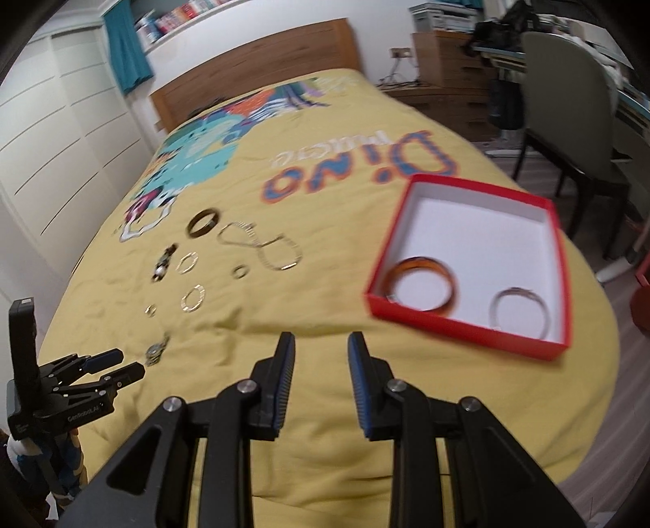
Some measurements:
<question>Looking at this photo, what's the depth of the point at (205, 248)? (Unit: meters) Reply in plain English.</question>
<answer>Roughly 0.380 m.</answer>
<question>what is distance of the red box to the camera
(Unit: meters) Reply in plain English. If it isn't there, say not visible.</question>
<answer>Close to 0.172 m.</answer>
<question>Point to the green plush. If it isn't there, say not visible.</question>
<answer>not visible</answer>
